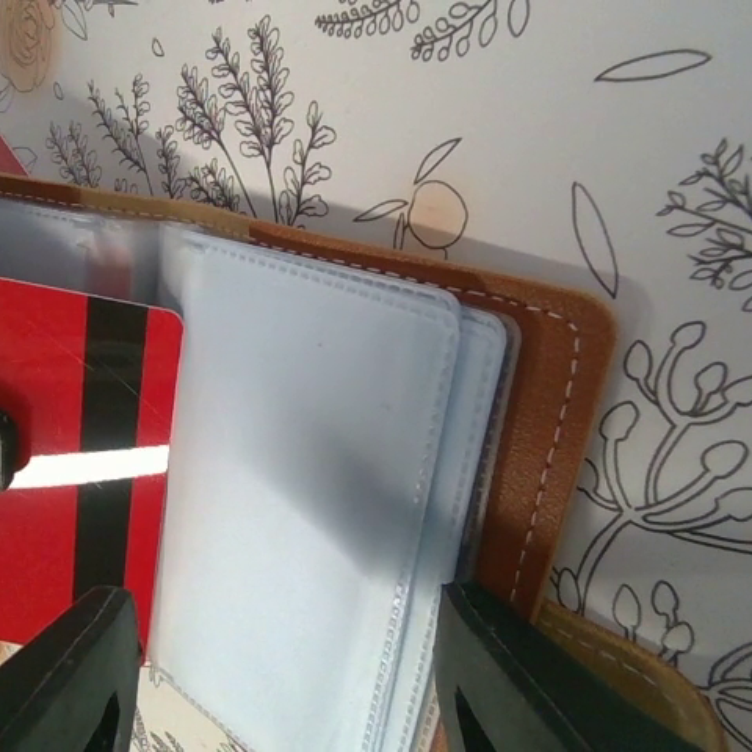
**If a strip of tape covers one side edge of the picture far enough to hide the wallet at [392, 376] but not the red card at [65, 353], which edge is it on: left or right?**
Right.

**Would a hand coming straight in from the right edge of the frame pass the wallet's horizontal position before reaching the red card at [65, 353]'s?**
Yes.

